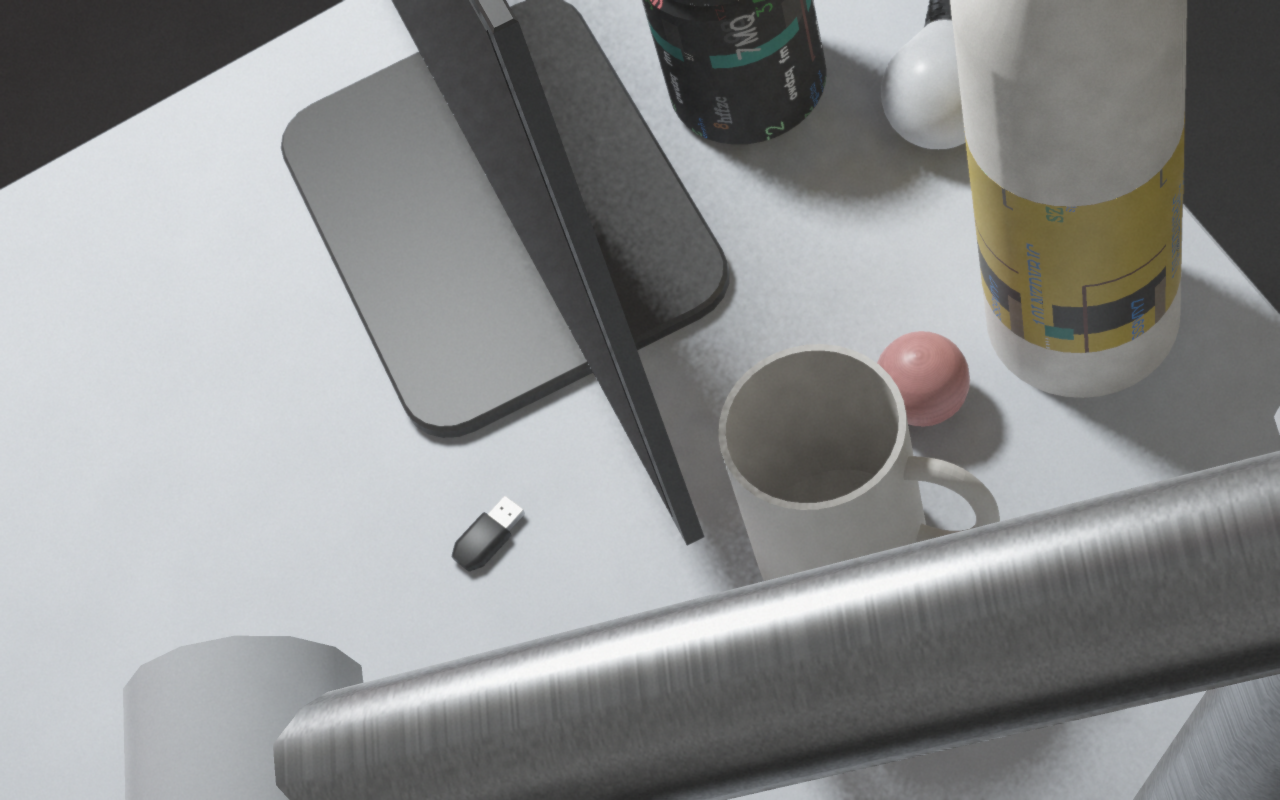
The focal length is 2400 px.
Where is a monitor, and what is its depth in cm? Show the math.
Position in the image: (463, 250)
Endpoints: (384, 366), (684, 186)
Size in pixels = sqrt((684 - 384)**2 + (366 - 186)**2) = 350 px
Physical size ~ 17.0 cm
Distance from the camera = focal length * physical size / size in pixels = 2400 * 17.0 / 350 = 116.6 cm
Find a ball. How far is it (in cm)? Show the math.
Position in the image: (927, 376)
Endpoints: (907, 333), (950, 416)
Size in pixels = sqrt((950 - 907)**2 + (416 - 333)**2) = 93 px
Physical size ~ 4.2 cm
Distance from the camera = focal length * physical size / size in pixels = 2400 * 4.2 / 93 = 108.4 cm
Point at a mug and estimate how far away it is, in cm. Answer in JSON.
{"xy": [827, 452], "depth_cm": 106.7}
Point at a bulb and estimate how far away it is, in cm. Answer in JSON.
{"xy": [926, 84], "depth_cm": 111.9}
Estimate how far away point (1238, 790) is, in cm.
59.9
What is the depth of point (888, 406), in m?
0.998
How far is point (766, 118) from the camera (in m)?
1.161
